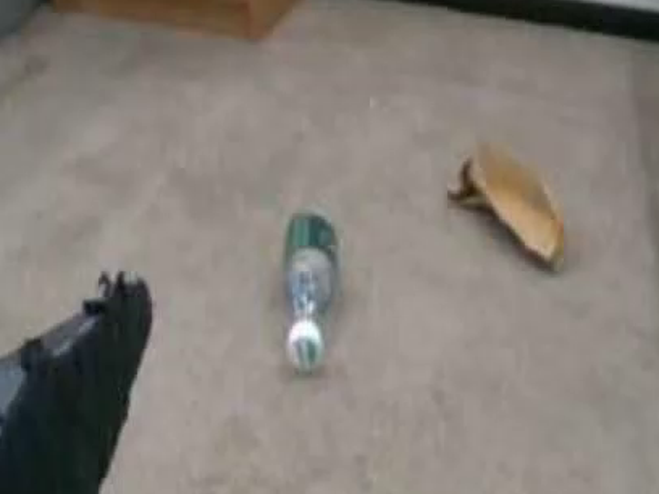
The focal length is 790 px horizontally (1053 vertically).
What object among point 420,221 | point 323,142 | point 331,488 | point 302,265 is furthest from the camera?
point 323,142

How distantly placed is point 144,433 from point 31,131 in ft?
1.882

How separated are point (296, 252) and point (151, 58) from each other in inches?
26.73

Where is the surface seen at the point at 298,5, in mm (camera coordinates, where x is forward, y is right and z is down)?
(1634, -59, -365)

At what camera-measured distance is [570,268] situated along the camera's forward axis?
909 mm

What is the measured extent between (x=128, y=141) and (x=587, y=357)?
2.207 ft

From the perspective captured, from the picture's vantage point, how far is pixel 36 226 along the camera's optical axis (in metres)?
0.953

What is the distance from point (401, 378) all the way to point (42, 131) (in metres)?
0.650

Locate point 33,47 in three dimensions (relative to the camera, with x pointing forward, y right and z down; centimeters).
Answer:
(140.0, -49.5, -25.0)

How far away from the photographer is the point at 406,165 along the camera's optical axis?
1095mm

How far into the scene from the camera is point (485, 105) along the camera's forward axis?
1.275 metres

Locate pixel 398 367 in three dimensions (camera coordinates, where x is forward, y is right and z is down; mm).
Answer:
(763, 68, 89)

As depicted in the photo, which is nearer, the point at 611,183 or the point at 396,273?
the point at 396,273

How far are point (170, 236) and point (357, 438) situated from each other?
35.4cm

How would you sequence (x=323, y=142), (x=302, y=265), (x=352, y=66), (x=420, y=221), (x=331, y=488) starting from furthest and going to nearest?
1. (x=352, y=66)
2. (x=323, y=142)
3. (x=420, y=221)
4. (x=302, y=265)
5. (x=331, y=488)

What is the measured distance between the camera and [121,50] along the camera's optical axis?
1405 mm

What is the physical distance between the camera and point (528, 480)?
2.124 feet

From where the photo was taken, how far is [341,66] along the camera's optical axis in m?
1.378

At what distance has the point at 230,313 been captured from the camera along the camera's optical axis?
826mm

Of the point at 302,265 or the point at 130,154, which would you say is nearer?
the point at 302,265

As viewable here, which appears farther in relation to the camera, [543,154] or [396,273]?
[543,154]

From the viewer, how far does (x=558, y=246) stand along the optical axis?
0.899 meters

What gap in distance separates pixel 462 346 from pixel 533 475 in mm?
159
